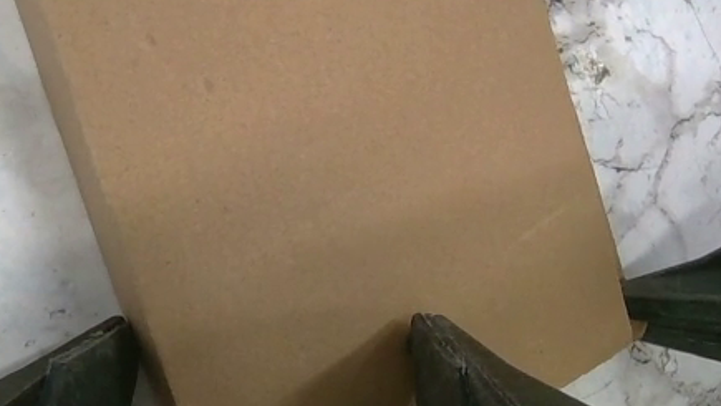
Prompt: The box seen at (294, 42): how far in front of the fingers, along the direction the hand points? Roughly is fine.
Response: Around 0.05 m to go.

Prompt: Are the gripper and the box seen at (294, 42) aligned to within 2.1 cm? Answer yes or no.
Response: no

